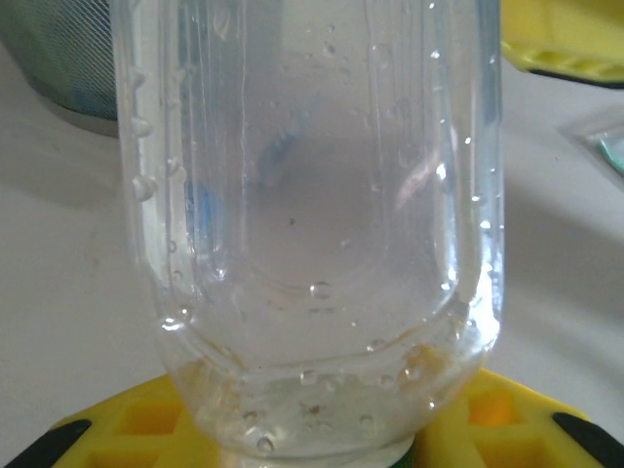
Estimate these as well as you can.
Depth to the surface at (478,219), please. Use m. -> about 0.272 meters
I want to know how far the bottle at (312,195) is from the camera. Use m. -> about 0.267 meters
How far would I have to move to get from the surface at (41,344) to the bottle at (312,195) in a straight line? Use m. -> about 0.179 meters
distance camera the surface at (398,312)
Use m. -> about 0.225 meters
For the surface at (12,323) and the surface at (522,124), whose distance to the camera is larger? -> the surface at (522,124)
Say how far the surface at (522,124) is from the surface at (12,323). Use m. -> about 0.407 meters
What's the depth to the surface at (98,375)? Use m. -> about 0.195 meters
